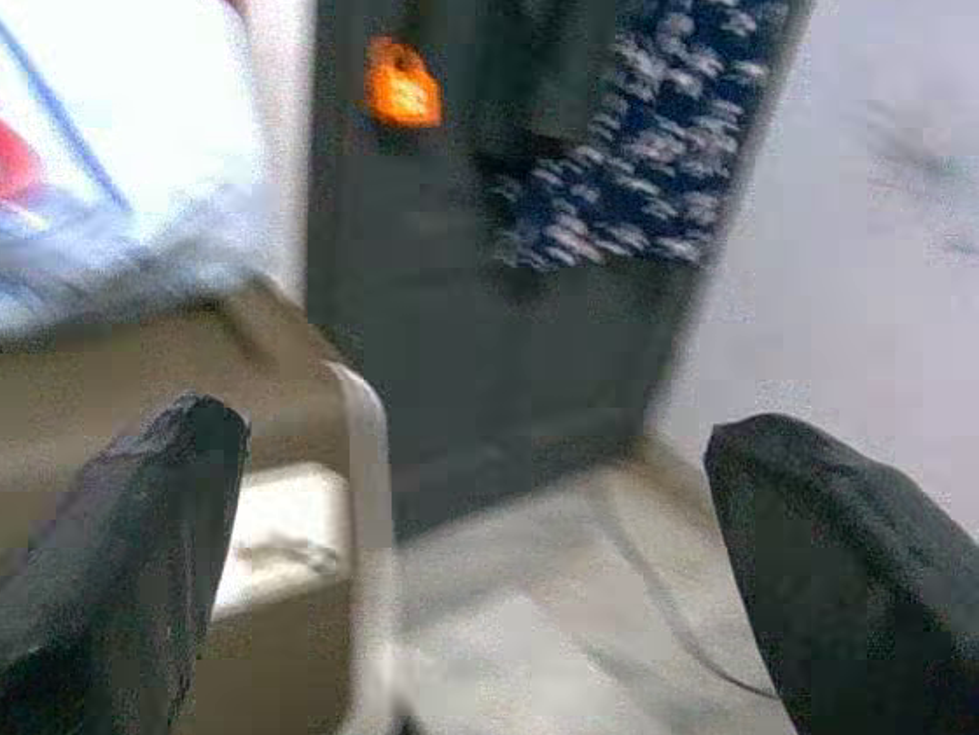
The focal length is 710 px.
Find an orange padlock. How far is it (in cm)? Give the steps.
Position in the image: (402, 84)
Edges: (403, 44), (403, 126)
Size in pixels = 126 - 44 = 82 px
Physical size ~ 8.5 cm
Distance from the camera = focal length * physical size / size in pixels = 710 * 8.5 / 82 = 73.6 cm
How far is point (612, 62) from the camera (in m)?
0.80
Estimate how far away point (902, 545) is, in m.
0.07
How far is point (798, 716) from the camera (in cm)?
8.1
